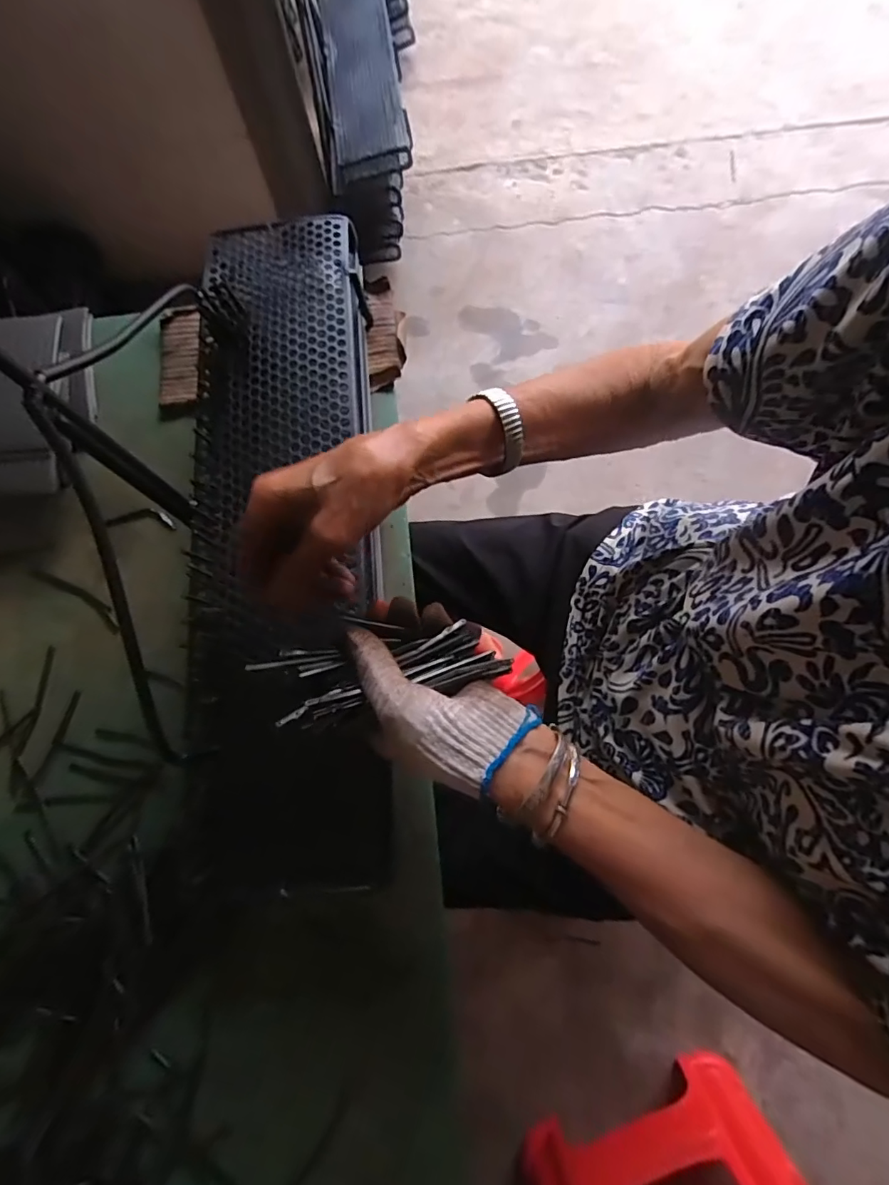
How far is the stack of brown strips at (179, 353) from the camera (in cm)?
56.8
